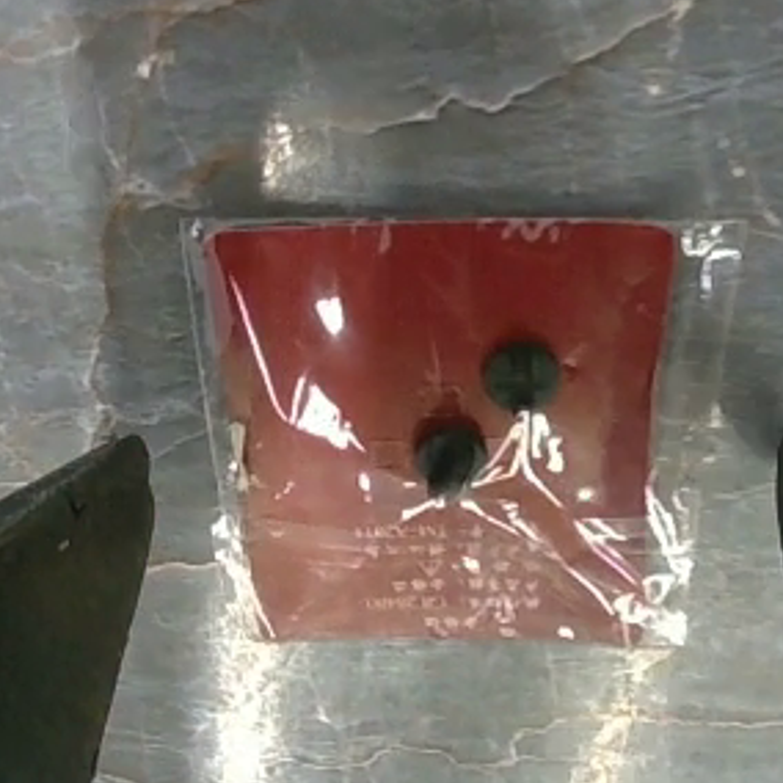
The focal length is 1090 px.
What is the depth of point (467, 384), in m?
0.148
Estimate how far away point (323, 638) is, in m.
0.173
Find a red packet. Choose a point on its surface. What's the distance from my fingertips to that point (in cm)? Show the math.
Where the fingertips would meet: pixel (457, 469), depth: about 14.9 cm
Red packet: pixel (357, 332), depth: about 14.5 cm
Ahead = object depth - fingertip depth = 14.5 - 14.9 = -0.4 cm
Right of the fingertips: about -1.3 cm
Down from the fingertips: about -1.9 cm
Total distance = sqrt(ahead^2 + right^2 + down^2) = sqrt((-0.4)^2 + (-1.3)^2 + (-1.9)^2) = 2.3 cm
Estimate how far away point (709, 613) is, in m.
0.169
